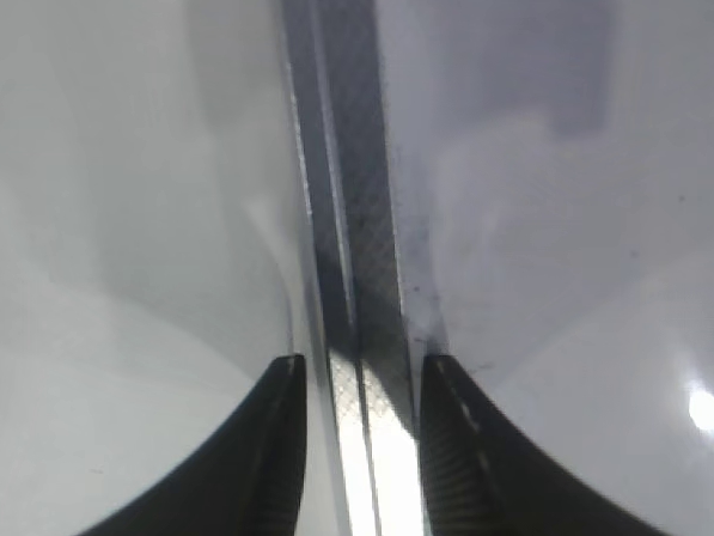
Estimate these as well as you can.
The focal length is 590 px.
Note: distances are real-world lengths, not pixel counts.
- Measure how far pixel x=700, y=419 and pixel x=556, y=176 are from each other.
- 7.4 cm
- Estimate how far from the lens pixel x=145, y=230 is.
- 11.6 cm
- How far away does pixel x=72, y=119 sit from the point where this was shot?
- 10.8 cm
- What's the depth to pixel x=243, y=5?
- 10.6 cm
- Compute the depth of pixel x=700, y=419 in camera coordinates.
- 14.5 cm
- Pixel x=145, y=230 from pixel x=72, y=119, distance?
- 2.4 cm
